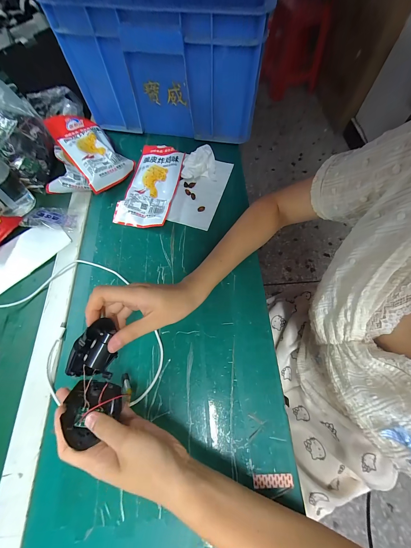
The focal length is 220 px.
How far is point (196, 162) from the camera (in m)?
0.42
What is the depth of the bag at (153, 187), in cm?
43.5
